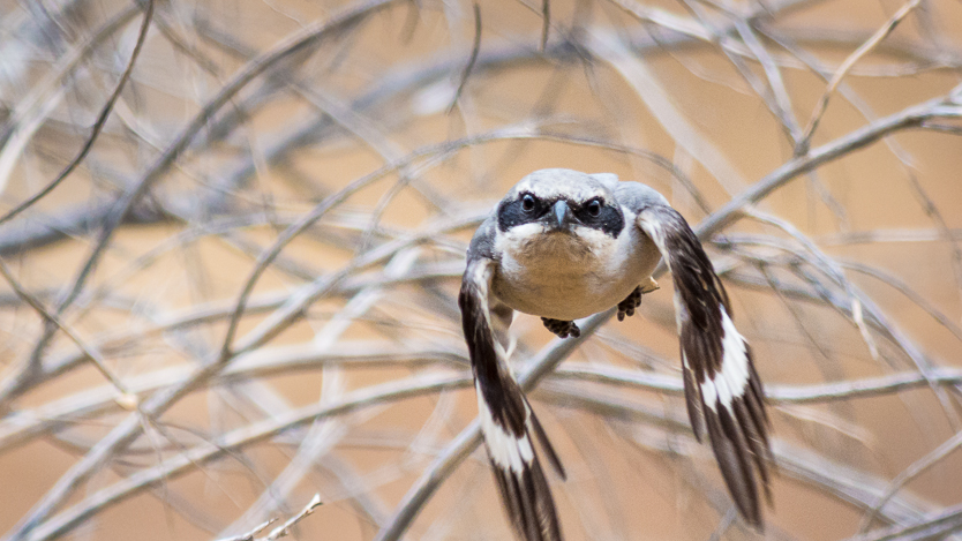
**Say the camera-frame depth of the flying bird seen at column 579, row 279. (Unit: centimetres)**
Close to 34 cm.

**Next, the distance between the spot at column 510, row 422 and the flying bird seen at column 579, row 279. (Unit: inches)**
roughly 2 in

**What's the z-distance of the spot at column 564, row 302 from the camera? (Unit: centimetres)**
Roughly 34 cm.

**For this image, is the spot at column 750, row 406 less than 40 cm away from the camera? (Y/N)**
Y

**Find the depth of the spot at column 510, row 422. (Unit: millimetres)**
Roughly 357 mm from the viewpoint.

